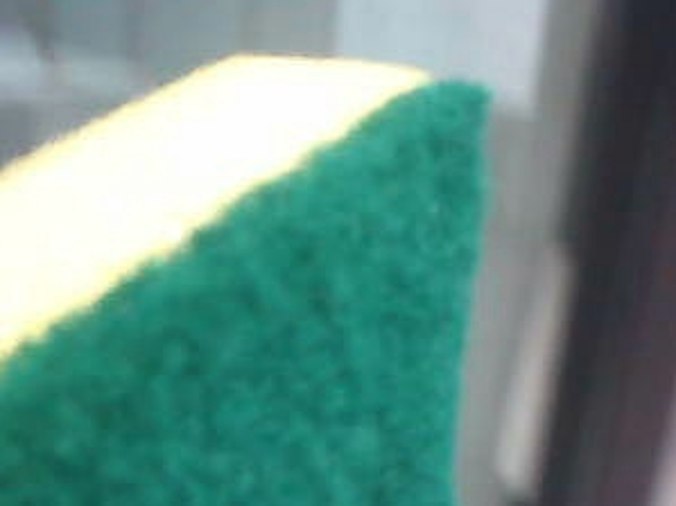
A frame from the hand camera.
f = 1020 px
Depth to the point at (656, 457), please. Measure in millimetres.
Around 630 mm.
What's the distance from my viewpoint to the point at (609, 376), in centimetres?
Around 63.2 cm.
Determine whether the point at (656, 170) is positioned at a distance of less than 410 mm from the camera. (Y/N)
N.
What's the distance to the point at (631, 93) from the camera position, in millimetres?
Around 590 mm.
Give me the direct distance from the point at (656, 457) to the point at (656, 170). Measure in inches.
Around 6.9 in.
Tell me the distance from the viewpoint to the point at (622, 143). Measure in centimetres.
Around 59.8 cm.
